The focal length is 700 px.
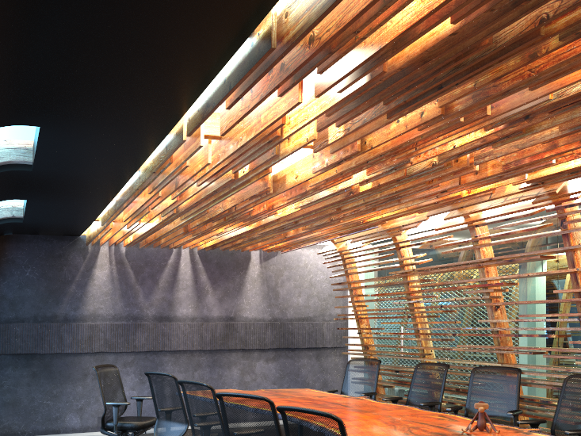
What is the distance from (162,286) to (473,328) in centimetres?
541

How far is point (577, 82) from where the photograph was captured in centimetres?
395

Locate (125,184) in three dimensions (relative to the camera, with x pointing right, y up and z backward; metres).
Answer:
(-1.65, 0.34, -6.97)

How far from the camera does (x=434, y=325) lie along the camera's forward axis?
10.7 meters

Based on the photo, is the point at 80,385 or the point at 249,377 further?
the point at 249,377

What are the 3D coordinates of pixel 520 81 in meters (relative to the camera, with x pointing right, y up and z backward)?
(1.26, 0.75, -3.77)

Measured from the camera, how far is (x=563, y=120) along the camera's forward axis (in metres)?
4.51

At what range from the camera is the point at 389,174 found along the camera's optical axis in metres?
6.02

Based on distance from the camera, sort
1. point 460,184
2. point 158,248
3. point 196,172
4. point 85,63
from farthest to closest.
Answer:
point 158,248
point 460,184
point 196,172
point 85,63

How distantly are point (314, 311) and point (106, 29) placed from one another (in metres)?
9.51

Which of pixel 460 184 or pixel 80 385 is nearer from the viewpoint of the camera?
pixel 460 184

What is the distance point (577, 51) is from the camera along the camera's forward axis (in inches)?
134

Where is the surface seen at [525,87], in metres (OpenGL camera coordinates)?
(1.32, 0.73, -3.87)

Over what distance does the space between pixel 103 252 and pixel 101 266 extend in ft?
0.74

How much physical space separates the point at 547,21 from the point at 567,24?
131mm

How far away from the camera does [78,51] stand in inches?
145

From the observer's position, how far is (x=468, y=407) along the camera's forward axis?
297 inches

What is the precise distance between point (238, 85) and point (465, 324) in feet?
23.2

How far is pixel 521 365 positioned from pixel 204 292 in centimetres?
576

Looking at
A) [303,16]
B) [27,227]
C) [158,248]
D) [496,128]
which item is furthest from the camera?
[158,248]

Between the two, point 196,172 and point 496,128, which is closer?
point 496,128

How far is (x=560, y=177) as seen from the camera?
6167mm

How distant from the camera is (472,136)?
494cm
